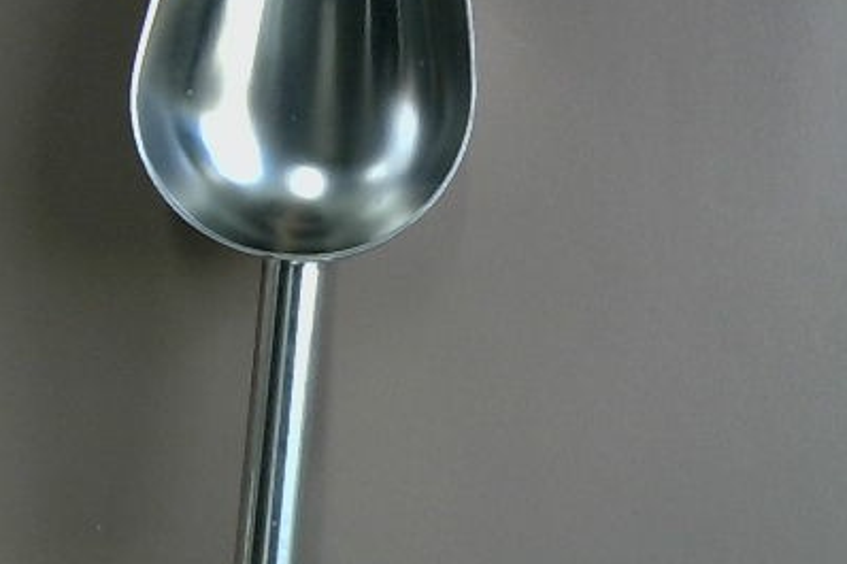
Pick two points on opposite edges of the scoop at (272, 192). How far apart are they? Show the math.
True size ≈ 8.0 cm
Edge pixels: (160, 192), (441, 192)
Apparent size = 441 − 160 = 281 px
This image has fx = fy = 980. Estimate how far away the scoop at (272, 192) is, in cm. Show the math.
Distance = focal length × true size / apparent size = 980 × 8.0 / 281 = 27.9 cm
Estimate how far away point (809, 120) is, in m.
0.320
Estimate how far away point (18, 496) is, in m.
0.330
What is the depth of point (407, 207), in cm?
29.0
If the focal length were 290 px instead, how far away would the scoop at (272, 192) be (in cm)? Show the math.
Distance = focal length × true size / apparent size = 290 × 8.0 / 281 = 8.3 cm
